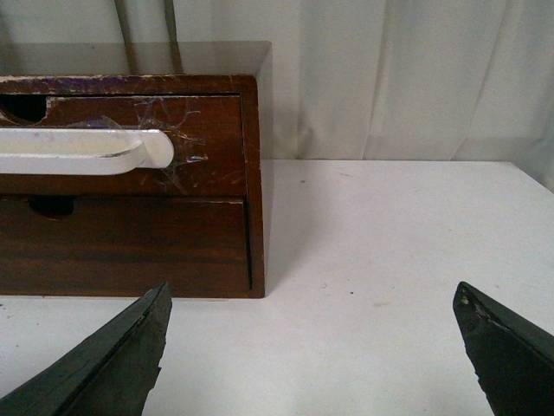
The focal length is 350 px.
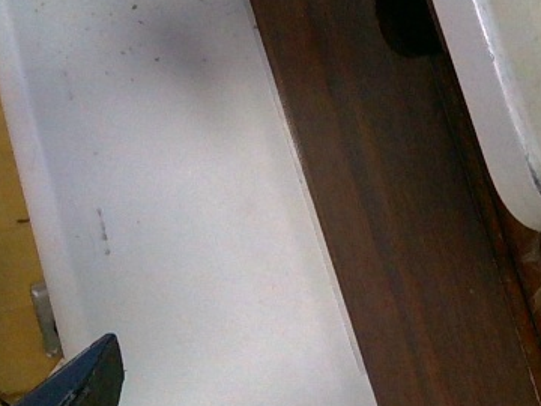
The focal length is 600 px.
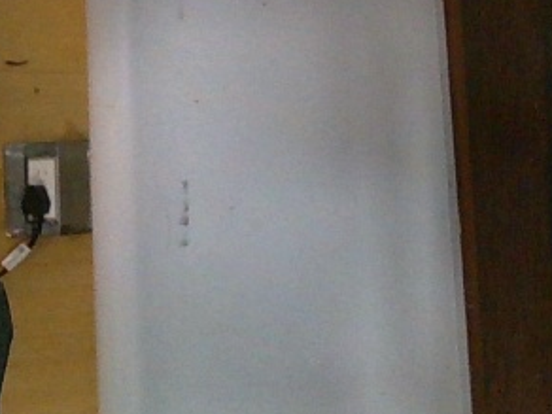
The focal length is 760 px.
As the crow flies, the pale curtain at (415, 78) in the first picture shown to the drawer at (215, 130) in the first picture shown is 0.431m.
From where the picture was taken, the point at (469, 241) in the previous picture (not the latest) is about 0.209m away.
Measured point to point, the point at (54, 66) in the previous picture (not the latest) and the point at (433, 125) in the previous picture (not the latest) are 0.172m apart.
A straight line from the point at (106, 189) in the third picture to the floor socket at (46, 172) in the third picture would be 0.754m long.
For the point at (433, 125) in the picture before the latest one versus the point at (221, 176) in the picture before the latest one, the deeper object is the point at (221, 176) in the picture before the latest one.
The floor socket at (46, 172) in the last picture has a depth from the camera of 0.946m.
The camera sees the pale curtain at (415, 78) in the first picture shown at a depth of 0.554m.
